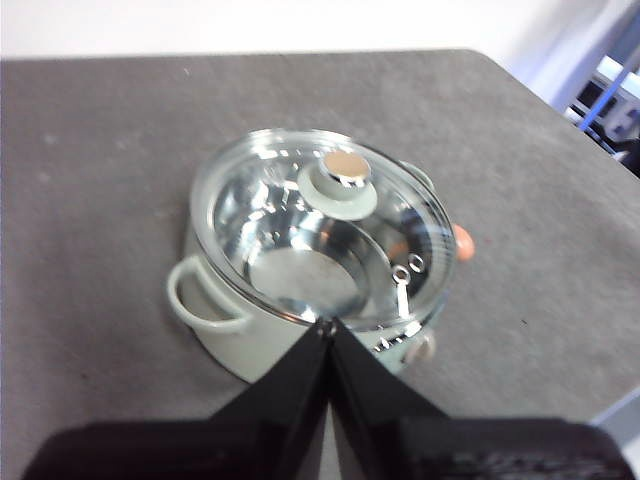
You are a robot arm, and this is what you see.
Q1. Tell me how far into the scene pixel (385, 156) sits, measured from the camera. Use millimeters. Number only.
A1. 480

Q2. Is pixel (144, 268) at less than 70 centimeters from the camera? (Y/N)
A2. Y.

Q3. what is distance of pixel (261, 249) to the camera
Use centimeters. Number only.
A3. 49.3

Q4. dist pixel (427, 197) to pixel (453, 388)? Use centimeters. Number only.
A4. 20.1

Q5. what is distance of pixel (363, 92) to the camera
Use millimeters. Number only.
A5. 851

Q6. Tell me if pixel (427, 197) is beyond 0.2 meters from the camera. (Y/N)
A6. Y.

